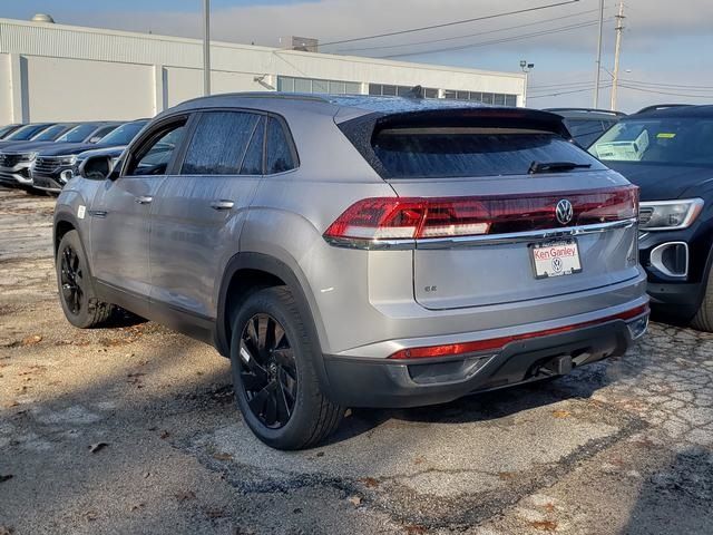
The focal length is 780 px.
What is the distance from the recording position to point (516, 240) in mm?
3408

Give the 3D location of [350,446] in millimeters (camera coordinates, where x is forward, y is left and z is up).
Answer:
(3893, 31, -894)

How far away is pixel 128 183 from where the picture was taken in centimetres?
515

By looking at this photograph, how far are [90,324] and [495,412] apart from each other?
10.9 feet

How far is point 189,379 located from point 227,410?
64cm

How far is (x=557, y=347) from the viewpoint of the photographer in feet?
11.5

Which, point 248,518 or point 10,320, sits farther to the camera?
point 10,320

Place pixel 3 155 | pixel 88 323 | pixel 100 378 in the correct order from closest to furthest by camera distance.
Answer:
pixel 100 378 → pixel 88 323 → pixel 3 155

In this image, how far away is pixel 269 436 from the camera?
382 centimetres

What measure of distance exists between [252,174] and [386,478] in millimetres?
1659

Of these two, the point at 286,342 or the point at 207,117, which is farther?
the point at 207,117

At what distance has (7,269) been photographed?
8.78 metres

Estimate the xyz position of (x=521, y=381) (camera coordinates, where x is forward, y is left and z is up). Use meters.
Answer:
(3.57, -0.76, -0.52)

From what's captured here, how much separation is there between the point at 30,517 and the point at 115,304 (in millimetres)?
2550

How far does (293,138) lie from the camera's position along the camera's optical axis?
3.82 metres

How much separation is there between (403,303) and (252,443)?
1262 millimetres

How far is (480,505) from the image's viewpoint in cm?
328

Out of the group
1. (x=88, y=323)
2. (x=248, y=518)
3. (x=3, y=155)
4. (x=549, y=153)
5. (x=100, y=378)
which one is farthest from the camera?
(x=3, y=155)

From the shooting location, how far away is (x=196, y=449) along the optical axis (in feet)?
12.6

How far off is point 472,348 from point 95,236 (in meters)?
3.33

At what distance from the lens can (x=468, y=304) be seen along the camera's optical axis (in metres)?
3.30

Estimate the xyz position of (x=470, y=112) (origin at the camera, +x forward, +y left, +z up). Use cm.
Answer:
(372, -55, 74)

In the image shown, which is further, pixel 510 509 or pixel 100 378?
pixel 100 378
